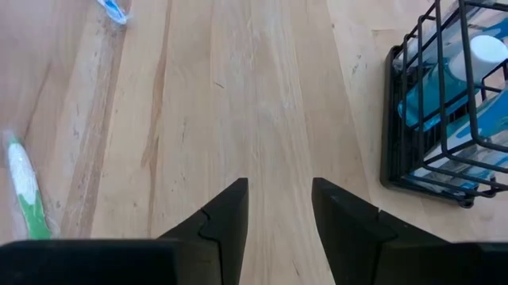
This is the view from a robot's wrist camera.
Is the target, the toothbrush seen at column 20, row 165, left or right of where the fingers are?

left

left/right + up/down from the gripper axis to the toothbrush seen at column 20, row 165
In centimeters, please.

left: 20.8 cm; down: 3.7 cm

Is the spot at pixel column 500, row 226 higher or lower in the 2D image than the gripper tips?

lower

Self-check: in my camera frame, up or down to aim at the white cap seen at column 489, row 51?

up

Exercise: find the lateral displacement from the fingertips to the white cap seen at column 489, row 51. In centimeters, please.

right: 13.6 cm

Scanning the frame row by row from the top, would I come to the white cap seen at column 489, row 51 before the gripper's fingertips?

yes

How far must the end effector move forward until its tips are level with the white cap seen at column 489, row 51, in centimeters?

7.3 cm

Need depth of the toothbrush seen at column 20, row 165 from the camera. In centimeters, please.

21.3 cm

